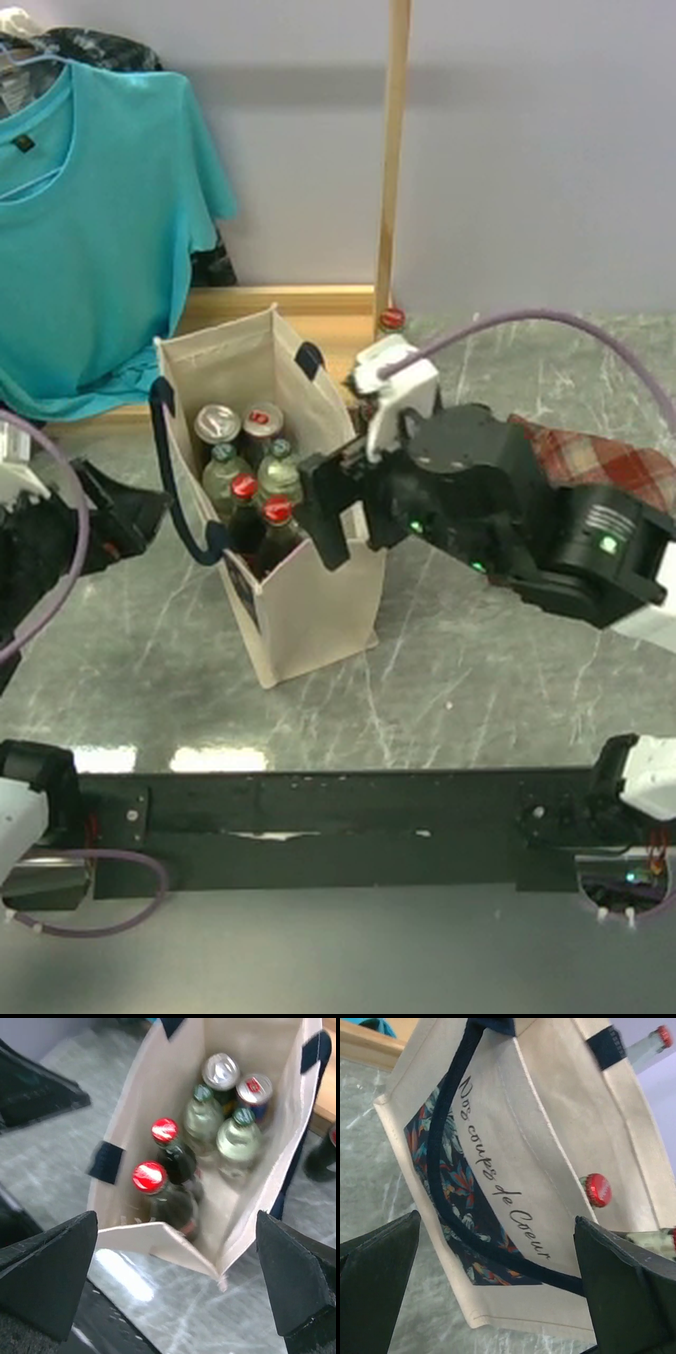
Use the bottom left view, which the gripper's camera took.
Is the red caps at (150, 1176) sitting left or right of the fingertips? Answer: left
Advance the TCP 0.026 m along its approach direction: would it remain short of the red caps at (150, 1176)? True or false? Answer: True.
